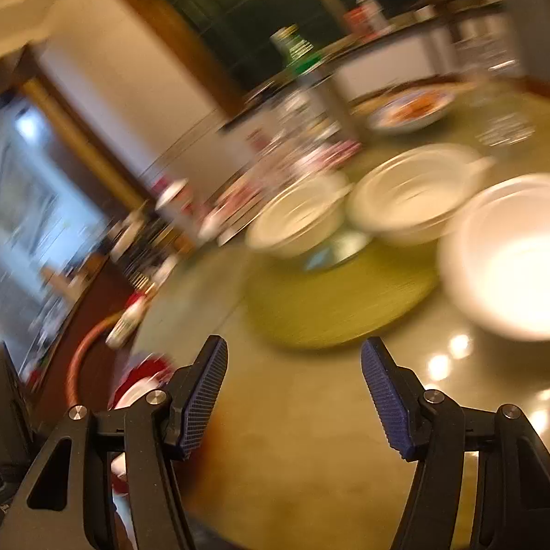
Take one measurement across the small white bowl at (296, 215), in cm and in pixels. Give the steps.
Real size ≈ 15.3 cm
Edge pixels: (254, 250), (348, 184)
Size in pixels = √((348 − 254)² + (250 − 184)²) = 115 px
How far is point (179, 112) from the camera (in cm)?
155.7
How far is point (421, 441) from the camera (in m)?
0.062
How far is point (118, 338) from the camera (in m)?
0.620
